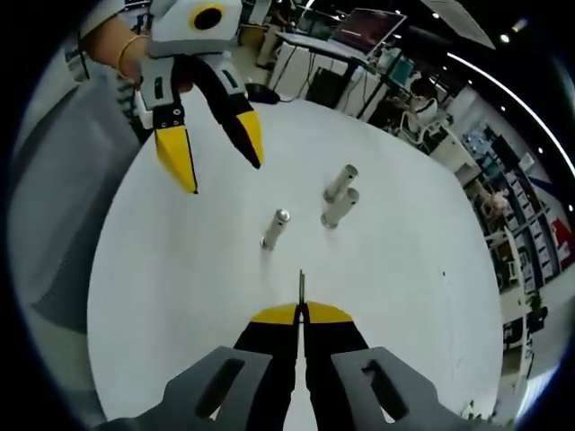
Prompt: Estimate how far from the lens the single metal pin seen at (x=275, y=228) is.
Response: 0.176 m

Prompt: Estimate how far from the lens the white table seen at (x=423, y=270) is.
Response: 0.289 m

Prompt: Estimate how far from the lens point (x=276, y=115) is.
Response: 0.374 m

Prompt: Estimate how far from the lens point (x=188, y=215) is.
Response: 0.202 m

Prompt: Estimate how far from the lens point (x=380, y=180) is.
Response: 0.377 m

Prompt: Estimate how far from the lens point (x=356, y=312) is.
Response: 0.210 m

